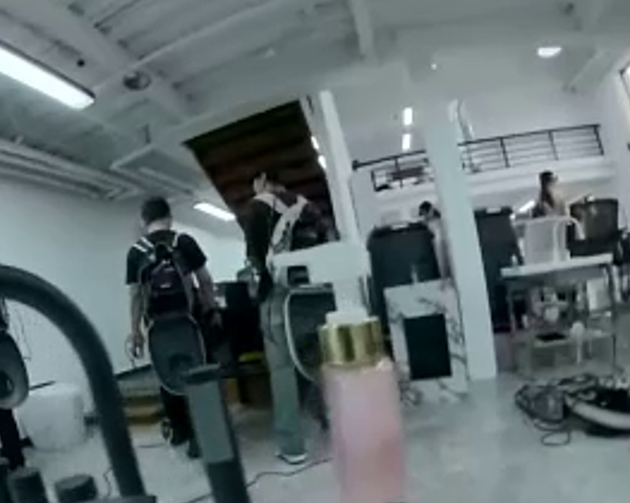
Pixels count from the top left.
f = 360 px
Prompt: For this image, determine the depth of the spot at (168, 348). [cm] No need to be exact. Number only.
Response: 205

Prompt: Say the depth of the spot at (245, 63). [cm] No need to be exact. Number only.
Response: 302

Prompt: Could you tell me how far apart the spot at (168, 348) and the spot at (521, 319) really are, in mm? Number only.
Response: 2746

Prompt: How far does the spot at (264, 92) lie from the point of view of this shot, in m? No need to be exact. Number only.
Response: 3.11

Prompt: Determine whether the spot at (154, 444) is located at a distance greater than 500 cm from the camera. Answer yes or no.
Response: No.

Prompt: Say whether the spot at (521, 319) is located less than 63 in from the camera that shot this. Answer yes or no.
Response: No.

